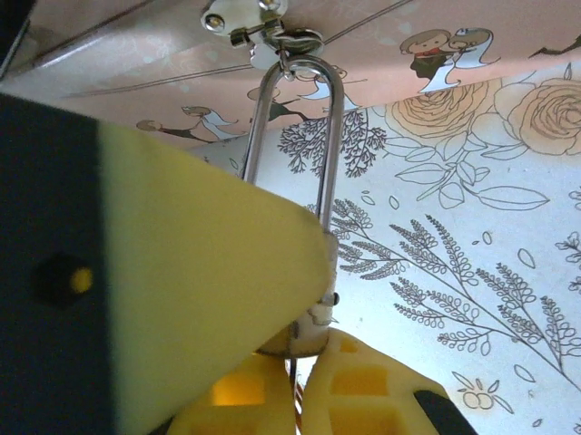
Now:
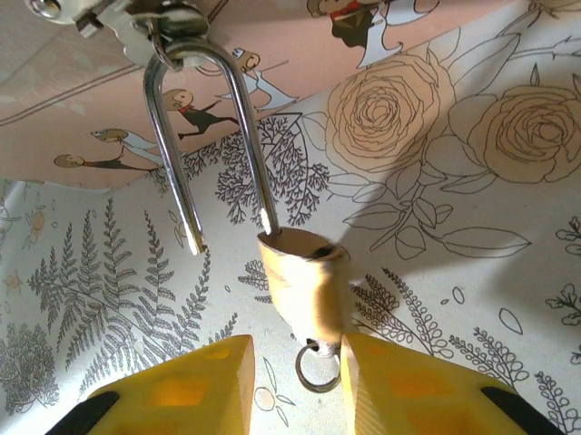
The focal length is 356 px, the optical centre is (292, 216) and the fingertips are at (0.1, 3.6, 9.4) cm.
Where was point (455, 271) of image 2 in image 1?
[486, 219]
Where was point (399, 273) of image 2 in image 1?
[440, 219]
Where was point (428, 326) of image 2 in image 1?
[459, 261]
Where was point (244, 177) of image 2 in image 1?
[307, 133]
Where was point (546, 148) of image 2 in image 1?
[570, 128]
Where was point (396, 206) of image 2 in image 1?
[442, 166]
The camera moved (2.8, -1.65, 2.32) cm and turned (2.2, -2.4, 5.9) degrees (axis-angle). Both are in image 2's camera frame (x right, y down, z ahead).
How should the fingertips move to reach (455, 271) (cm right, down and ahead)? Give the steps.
In image 1: (486, 219)
Lens distortion: small
Without the rotation = (486, 219) rotated by (-2.2, 2.4, -5.9) degrees = (506, 212)
Disparity in y = 212 − 271 = -59 px
Pixels from centre = 212 − 216 = -4 px
Depth = (focal length × move down − pixels from centre × move ahead) / disparity = (356 × (-1.65) − (-4) × 2.32) / (-59) = (-587.4 − (-9.28)) / (-59) = -578.12 / (-59) = 9.8 cm
Right of the camera = (x − centre x) × depth / focal length = (455 − 292) × 9.8 / 356 = 4.5 cm
Down from the camera = (y − centre y) × depth / focal length = (271 − 216) × 9.8 / 356 = 1.5 cm
Offset = (right, down, depth) − fingertips = (4.5, 1.5, 9.8) − (0.1, 3.6, 9.4) = (4.4, -2.1, 0.4) cm
Between the fingers? maybe
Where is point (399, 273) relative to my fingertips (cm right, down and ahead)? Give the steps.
In image 1: (440, 219)
Lens distortion: small
Without the rotation = (440, 219) rotated by (-2.2, 2.4, -5.9) degrees = (458, 217)
Disparity in x = 458 − 399 = 59 px
Pixels from centre = 458 − 292 = 166 px
Depth = (focal length × move right − pixels from centre × move ahead) / disparity = (356 × 2.8 − 166 × 2.32) / 59 = (996.8 − 385.12) / 59 = 611.68 / 59 = 10.4 cm
Right of the camera = (x − centre x) × depth / focal length = (399 − 292) × 10.4 / 356 = 3.1 cm
Down from the camera = (y − centre y) × depth / focal length = (273 − 216) × 10.4 / 356 = 1.7 cm
Offset = (right, down, depth) − fingertips = (3.1, 1.7, 10.4) − (0.1, 3.6, 9.4) = (3.0, -1.9, 1.0) cm
Between the fingers? no
